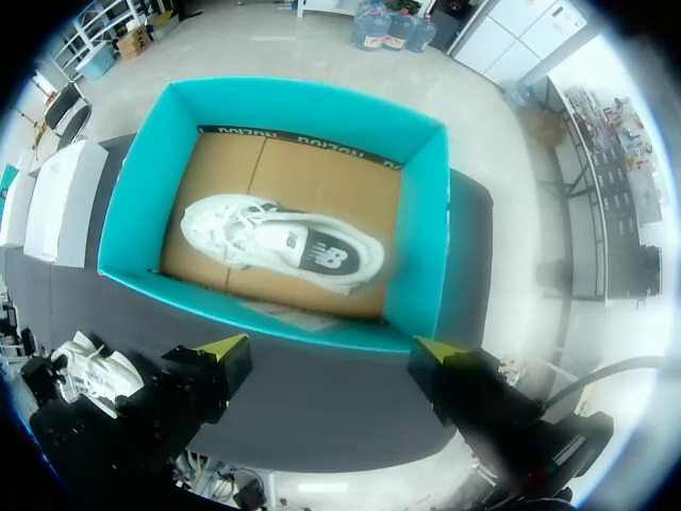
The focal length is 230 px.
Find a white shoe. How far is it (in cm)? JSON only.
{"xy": [242, 231], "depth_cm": 25.6}
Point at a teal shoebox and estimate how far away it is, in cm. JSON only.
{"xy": [344, 117], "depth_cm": 27.2}
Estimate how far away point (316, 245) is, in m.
0.265
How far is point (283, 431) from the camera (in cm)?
32.0
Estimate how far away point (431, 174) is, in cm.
26.7
